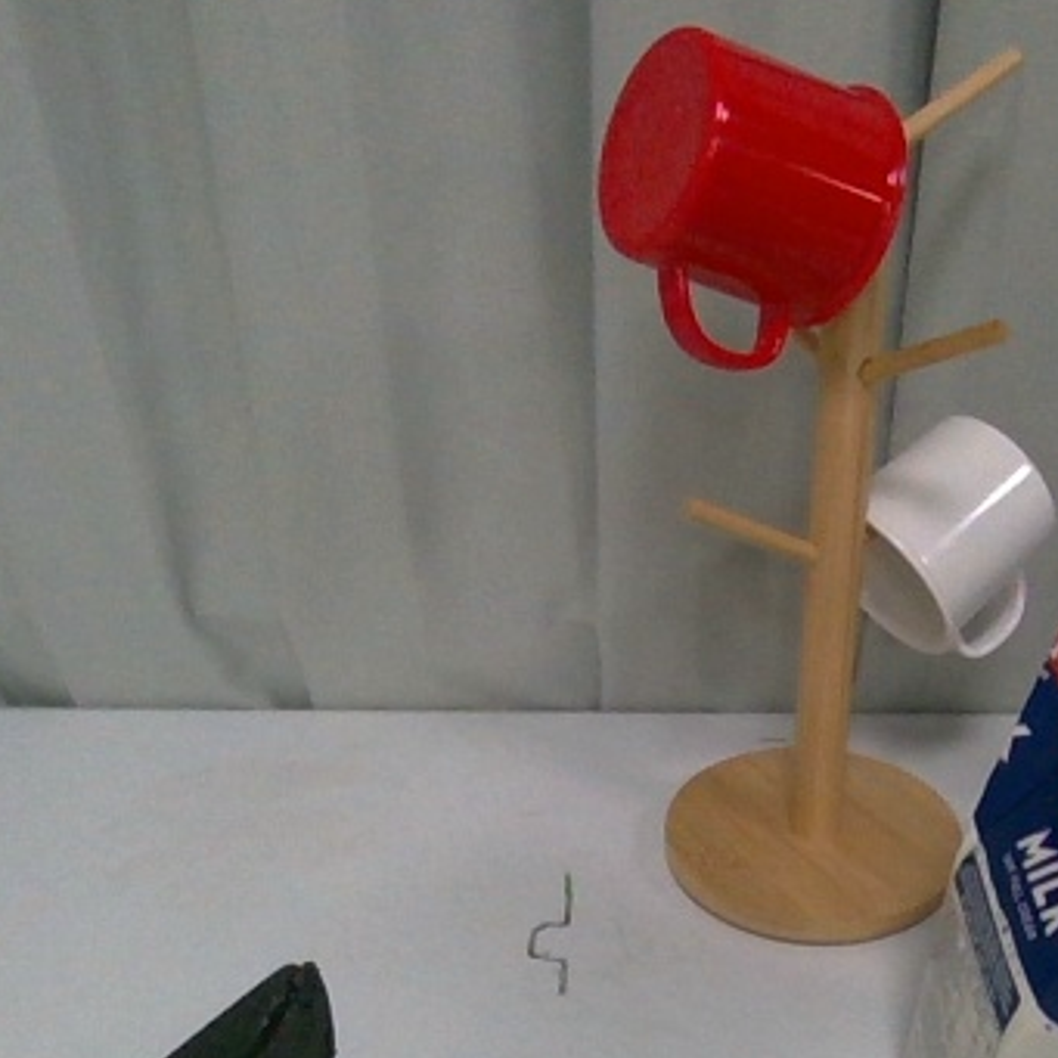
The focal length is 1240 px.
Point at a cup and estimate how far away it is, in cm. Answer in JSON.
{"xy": [960, 510], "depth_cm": 46.0}
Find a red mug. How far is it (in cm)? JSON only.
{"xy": [752, 178], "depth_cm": 34.6}
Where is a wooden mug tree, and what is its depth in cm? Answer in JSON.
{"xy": [808, 839], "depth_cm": 52.3}
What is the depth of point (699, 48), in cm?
33.8
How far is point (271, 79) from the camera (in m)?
0.436
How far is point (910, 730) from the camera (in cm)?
62.4
